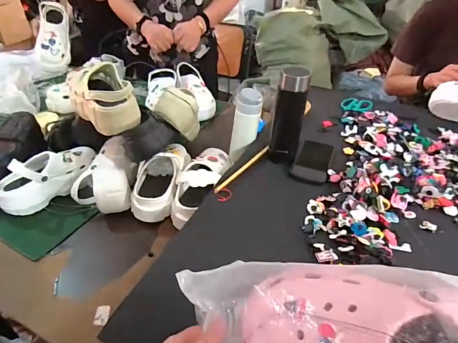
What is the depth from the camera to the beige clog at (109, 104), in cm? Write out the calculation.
Edges: (95, 62), (118, 135)
Physical span parallel to the image plane ~ 18.2 cm
Span in the image = sqrt((118 - 95)**2 + (135 - 62)**2) = 77 px
Focal length ~ 330 px
Depth = focal length * physical span / span in the image = 330 * 18.2 / 77 = 78.0 cm
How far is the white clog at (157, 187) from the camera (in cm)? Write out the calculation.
Edges: (172, 144), (144, 222)
Physical span parallel to the image plane ~ 20.6 cm
Span in the image = sqrt((172 - 144)**2 + (222 - 144)**2) = 83 px
Depth = focal length * physical span / span in the image = 330 * 20.6 / 83 = 81.9 cm
